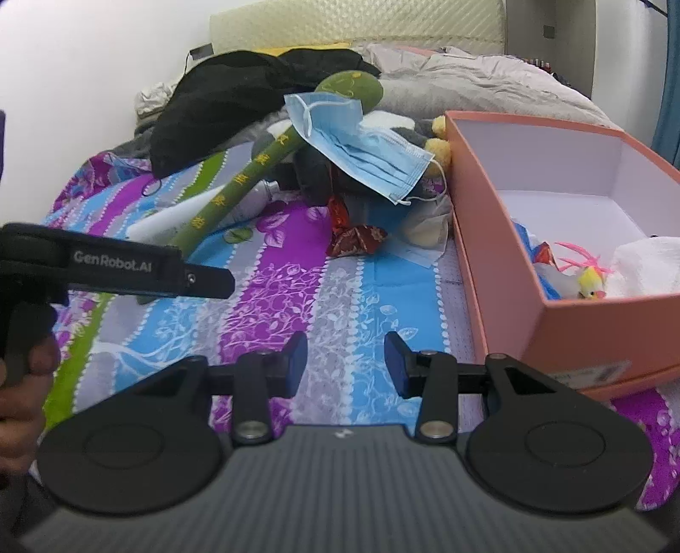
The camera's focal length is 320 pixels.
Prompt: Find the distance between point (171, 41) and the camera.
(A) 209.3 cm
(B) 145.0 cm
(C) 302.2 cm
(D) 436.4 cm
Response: B

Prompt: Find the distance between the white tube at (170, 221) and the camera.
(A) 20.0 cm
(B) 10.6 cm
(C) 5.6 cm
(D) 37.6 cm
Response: D

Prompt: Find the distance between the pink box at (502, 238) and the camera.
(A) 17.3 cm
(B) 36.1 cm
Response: A

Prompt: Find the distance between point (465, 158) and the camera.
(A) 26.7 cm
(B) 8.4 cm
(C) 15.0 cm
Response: A

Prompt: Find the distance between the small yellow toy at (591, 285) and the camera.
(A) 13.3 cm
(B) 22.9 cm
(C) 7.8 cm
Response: B

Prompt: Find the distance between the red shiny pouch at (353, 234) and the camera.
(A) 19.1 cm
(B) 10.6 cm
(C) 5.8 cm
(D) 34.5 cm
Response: D

